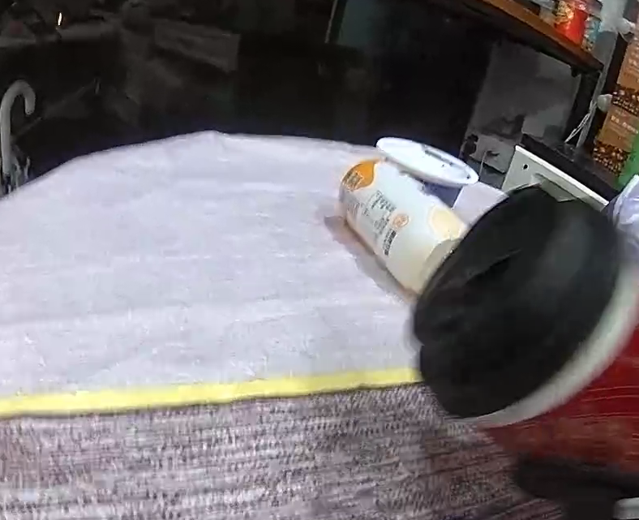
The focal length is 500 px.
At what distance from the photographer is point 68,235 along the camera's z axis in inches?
11.97

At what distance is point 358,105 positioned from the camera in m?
1.703

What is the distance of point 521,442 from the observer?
0.136 meters

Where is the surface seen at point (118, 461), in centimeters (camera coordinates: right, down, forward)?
(-7.8, 7.7, 17.1)

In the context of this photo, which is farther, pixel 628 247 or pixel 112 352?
pixel 112 352

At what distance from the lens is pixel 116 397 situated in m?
0.199

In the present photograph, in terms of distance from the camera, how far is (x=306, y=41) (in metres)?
1.671

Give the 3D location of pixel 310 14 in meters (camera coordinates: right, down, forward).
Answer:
(0.006, -0.888, 1.632)

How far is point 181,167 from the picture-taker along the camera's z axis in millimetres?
437

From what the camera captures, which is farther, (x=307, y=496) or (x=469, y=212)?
(x=469, y=212)

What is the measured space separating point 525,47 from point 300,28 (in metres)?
0.762

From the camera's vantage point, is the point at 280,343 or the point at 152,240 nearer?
the point at 280,343

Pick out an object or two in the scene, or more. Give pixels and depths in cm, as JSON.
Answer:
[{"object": "round table", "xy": [148, 293], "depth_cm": 27.0}]

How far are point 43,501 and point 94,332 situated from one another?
101 mm

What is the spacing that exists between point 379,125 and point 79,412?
1.625 m

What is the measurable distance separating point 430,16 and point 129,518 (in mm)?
1666

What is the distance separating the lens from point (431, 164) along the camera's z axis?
0.445 metres

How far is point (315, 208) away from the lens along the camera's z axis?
419mm
